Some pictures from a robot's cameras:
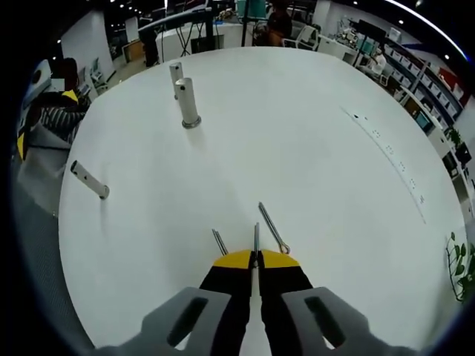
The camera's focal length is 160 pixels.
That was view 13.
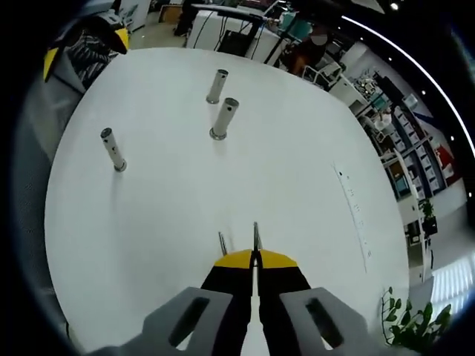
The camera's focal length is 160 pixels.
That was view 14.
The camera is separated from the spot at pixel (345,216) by 28.4 cm.
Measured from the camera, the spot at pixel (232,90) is 30.5 cm away.
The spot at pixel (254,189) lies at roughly 21.9 cm from the camera.
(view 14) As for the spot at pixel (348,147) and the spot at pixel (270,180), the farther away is the spot at pixel (348,147).
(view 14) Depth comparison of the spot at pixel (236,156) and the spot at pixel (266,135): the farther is the spot at pixel (266,135).
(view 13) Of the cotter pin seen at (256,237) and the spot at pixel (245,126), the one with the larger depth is the spot at pixel (245,126).
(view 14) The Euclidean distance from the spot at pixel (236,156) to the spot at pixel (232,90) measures 18.1 cm.
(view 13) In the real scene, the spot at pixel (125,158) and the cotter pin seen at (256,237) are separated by 19.0 cm, point to point.
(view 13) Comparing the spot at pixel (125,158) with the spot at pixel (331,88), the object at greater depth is the spot at pixel (331,88).
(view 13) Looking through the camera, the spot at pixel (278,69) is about 31.3 cm away.
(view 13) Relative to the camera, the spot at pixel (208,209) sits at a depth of 13.9 cm.
